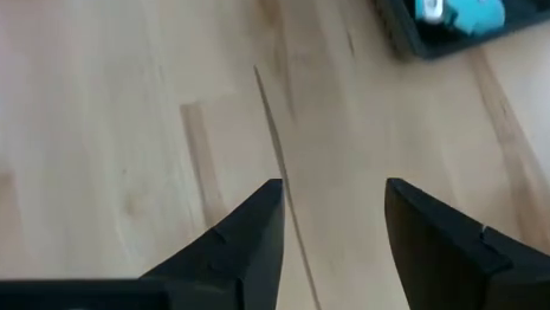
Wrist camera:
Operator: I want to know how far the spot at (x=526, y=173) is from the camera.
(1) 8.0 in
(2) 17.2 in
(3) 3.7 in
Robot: (1)
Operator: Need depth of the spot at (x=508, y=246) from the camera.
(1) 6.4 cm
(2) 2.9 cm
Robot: (1)
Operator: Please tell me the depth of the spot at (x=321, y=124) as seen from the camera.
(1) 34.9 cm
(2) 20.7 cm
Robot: (2)
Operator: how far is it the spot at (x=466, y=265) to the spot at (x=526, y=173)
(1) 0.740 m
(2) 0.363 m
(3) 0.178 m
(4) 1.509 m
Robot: (3)
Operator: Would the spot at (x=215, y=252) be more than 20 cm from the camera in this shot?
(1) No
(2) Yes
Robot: (1)
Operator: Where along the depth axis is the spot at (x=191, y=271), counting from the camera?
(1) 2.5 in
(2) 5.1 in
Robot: (1)
